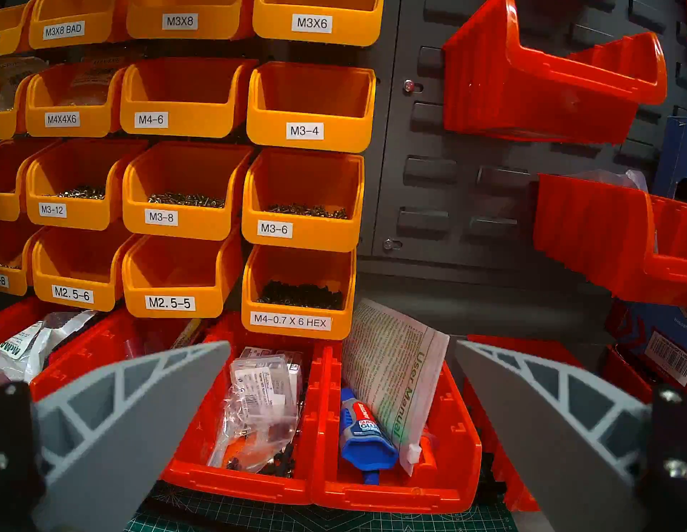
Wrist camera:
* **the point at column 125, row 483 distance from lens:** 65 millimeters
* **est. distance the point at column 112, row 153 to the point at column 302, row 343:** 269 millimeters
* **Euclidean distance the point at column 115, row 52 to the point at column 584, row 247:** 453 millimeters
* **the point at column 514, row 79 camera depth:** 170 millimeters
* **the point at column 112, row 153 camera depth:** 312 millimeters
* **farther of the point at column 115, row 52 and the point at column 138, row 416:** the point at column 115, row 52
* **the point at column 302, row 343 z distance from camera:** 365 millimeters
